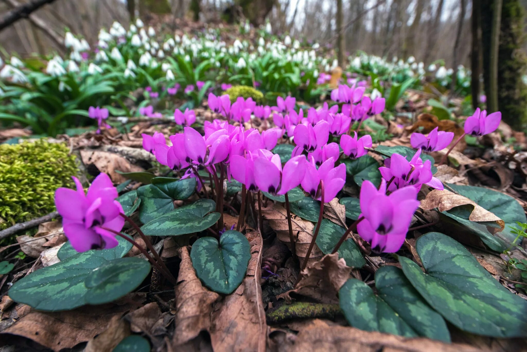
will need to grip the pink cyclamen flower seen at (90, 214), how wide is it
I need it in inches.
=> Best guess: 1.0 inches.
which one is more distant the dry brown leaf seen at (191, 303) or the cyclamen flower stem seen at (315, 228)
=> The cyclamen flower stem is more distant.
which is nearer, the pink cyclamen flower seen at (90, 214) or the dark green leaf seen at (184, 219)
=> It's the pink cyclamen flower.
